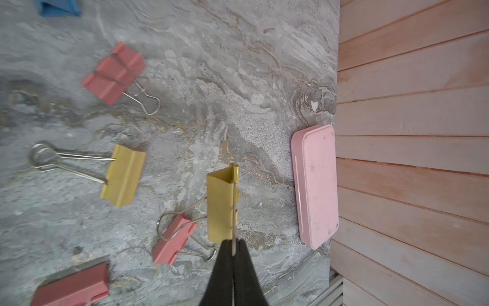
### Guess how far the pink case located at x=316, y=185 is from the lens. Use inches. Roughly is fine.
I'd say 12 in.

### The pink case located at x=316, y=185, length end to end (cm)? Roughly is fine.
21 cm.

